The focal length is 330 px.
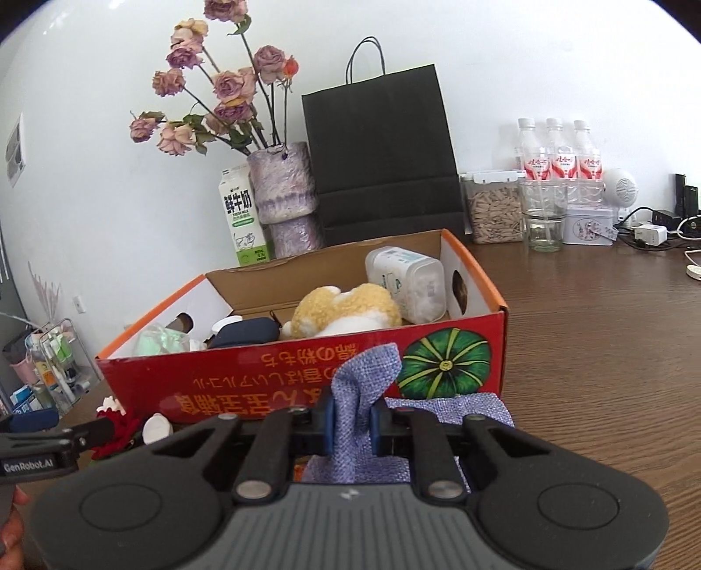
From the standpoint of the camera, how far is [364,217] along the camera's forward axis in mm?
563

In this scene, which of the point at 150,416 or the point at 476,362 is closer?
the point at 476,362

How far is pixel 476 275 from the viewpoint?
0.228 metres

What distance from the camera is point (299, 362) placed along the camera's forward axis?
0.193 metres

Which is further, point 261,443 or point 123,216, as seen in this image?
point 123,216

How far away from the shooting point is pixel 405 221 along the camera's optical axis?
54.6 centimetres

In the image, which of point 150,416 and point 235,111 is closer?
point 150,416

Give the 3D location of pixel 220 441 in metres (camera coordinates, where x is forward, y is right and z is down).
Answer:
(0.072, -0.033, 0.031)

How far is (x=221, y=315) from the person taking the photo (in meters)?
0.420

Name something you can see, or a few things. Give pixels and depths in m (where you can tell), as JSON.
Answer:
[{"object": "glass jar", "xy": [543, 219]}, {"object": "plush toy", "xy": [346, 311], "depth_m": 0.251}, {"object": "red cardboard box", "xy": [263, 390], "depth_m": 0.207}, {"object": "purple woven cloth", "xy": [366, 373], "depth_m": 0.118}]

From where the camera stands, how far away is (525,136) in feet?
1.561

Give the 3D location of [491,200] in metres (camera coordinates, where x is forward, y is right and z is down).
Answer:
(0.490, 0.236, -0.196)

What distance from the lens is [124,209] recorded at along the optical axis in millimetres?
837

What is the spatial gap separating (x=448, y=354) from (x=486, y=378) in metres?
0.032

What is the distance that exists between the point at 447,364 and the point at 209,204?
2.569 ft

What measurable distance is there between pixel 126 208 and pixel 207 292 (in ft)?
2.480

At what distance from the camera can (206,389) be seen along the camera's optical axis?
0.213m

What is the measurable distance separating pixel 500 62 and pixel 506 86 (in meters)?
0.055
